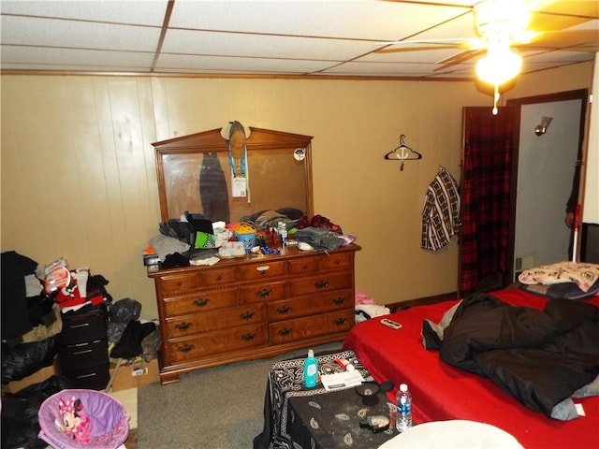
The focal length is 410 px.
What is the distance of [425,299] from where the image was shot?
4426 millimetres

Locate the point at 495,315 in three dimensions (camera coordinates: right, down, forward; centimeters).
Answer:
(100, 47, 208)

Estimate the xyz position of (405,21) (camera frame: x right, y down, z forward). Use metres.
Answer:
(0.52, -1.00, 2.00)

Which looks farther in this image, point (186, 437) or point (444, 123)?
point (444, 123)

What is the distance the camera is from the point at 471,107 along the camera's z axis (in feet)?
13.2

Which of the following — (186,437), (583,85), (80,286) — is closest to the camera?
(186,437)

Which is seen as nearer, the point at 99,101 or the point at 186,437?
the point at 186,437

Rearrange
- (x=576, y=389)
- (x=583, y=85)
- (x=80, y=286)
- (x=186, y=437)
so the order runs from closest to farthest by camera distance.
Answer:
(x=576, y=389) → (x=186, y=437) → (x=80, y=286) → (x=583, y=85)

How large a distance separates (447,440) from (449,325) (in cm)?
112

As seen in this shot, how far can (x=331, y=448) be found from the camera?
1629 mm

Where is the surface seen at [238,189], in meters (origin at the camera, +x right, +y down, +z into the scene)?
(-0.53, -0.30, 3.53)

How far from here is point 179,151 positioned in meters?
3.33

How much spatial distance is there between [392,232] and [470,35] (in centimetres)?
216

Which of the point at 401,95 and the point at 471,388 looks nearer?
the point at 471,388

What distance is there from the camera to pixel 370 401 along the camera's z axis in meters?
1.90

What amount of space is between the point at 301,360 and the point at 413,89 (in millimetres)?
2904

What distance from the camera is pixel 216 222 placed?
3480mm

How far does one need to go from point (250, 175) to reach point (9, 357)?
84.4 inches

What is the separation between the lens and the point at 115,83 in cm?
312

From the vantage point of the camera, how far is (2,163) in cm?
298

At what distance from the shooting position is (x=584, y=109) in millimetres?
3695

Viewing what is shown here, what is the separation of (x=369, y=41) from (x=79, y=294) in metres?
2.61

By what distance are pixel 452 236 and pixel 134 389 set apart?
3312 mm
